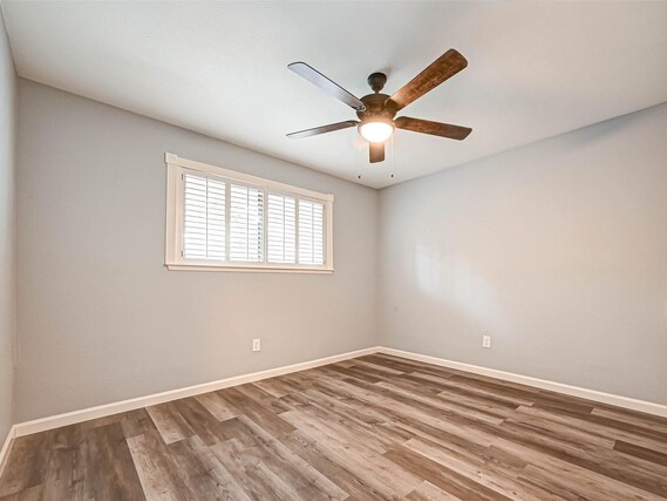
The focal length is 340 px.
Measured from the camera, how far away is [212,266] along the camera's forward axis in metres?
3.40

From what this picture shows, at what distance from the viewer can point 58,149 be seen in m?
2.68

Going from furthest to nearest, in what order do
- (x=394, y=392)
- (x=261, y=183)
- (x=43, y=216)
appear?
(x=261, y=183) → (x=394, y=392) → (x=43, y=216)

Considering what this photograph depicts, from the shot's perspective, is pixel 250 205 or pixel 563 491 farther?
pixel 250 205

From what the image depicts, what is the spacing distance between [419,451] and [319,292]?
8.01ft

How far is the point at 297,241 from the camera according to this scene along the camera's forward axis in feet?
13.7

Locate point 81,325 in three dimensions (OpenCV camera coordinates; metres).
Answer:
(-1.93, 0.57, 2.71)

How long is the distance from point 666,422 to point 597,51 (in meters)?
2.73

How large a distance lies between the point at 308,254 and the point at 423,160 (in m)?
1.79

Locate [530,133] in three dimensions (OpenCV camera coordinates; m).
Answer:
(1.92, -1.14, 3.25)

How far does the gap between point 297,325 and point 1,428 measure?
2.51m

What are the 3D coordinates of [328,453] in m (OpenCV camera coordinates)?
(-0.02, 1.27, 2.14)

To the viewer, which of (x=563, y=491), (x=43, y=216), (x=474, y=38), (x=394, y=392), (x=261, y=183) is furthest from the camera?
(x=261, y=183)

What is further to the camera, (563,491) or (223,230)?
(223,230)

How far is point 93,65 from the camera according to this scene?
239 centimetres

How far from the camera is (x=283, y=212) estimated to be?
4.04 meters

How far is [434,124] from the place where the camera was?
240cm

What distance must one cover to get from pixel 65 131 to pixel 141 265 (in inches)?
45.5

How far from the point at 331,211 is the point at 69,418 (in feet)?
10.6

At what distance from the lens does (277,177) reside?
13.2ft

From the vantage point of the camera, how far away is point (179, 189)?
3.24 m

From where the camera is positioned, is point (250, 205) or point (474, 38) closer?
point (474, 38)

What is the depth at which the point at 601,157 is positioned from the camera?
3.00 m
